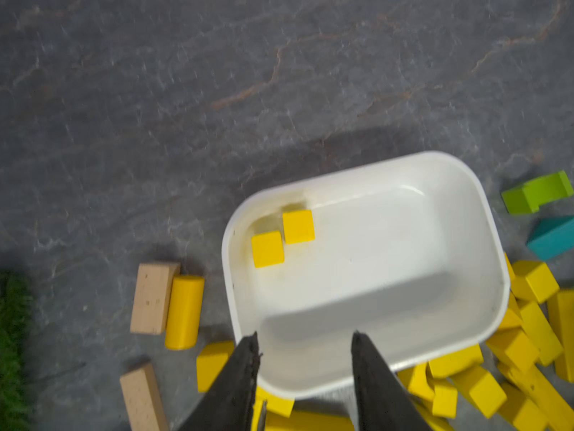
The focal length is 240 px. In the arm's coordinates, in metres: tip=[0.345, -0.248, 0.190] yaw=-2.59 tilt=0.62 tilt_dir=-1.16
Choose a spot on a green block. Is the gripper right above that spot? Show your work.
Green block: at (546, 189)
Where the gripper would land: (284, 284)
Gap right in the image ~ 0.305 m
Gap up in the image ~ 0.099 m
Image right, in the arm's axes = (cos(yaw), sin(yaw)) = (cos(-2.59), sin(-2.59)) = (-0.852, -0.524)
Image up, in the arm's axes = (-sin(yaw), cos(yaw)) = (0.524, -0.852)
Move = gap right * image right + gap up * image up = 0.305 * (-0.852, -0.524) + 0.099 * (0.524, -0.852) = (-0.208, -0.244) m
New position = tip + move = (0.345, -0.248) + (-0.208, -0.244) = (0.137, -0.492) m
Distance to move = sqrt((-0.208)**2 + (-0.244)**2) = 0.321 m
Lined up (within 0.02 m)? 0.321 >= 0.02, so no
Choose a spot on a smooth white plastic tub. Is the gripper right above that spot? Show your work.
Smooth white plastic tub: at (400, 273)
Where the gripper would land: (284, 284)
Gap right in the image ~ 0.132 m
Gap up in the image ~ 0.010 m
Image right, in the arm's axes = (cos(yaw), sin(yaw)) = (cos(-2.59), sin(-2.59)) = (-0.852, -0.524)
Image up, in the arm's axes = (-sin(yaw), cos(yaw)) = (0.524, -0.852)
Move = gap right * image right + gap up * image up = 0.132 * (-0.852, -0.524) + 0.010 * (0.524, -0.852) = (-0.107, -0.078) m
New position = tip + move = (0.345, -0.248) + (-0.107, -0.078) = (0.238, -0.326) m
Distance to move = sqrt((-0.107)**2 + (-0.078)**2) = 0.132 m
Lined up (within 0.02 m)? 0.132 >= 0.02, so no
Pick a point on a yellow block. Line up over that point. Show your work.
Yellow block: at (565, 304)
Where the gripper would land: (284, 284)
Gap right in the image ~ 0.314 m
Gap up in the image ~ -0.024 m
Image right, in the arm's axes = (cos(yaw), sin(yaw)) = (cos(-2.59), sin(-2.59)) = (-0.852, -0.524)
Image up, in the arm's axes = (-sin(yaw), cos(yaw)) = (0.524, -0.852)
Move = gap right * image right + gap up * image up = 0.314 * (-0.852, -0.524) + (-0.024) * (0.524, -0.852) = (-0.280, -0.144) m
New position = tip + move = (0.345, -0.248) + (-0.280, -0.144) = (0.065, -0.392) m
Distance to move = sqrt((-0.280)**2 + (-0.144)**2) = 0.315 m
Lined up before the move (within 0.02 m)? 0.315 >= 0.02, so no
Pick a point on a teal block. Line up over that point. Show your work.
Teal block: at (558, 234)
Where the gripper would land: (284, 284)
Gap right in the image ~ 0.306 m
Gap up in the image ~ 0.049 m
Image right, in the arm's axes = (cos(yaw), sin(yaw)) = (cos(-2.59), sin(-2.59)) = (-0.852, -0.524)
Image up, in the arm's axes = (-sin(yaw), cos(yaw)) = (0.524, -0.852)
Move = gap right * image right + gap up * image up = 0.306 * (-0.852, -0.524) + 0.049 * (0.524, -0.852) = (-0.235, -0.202) m
New position = tip + move = (0.345, -0.248) + (-0.235, -0.202) = (0.110, -0.450) m
Distance to move = sqrt((-0.235)**2 + (-0.202)**2) = 0.310 m
Lined up before the move (within 0.02 m)? 0.310 >= 0.02, so no
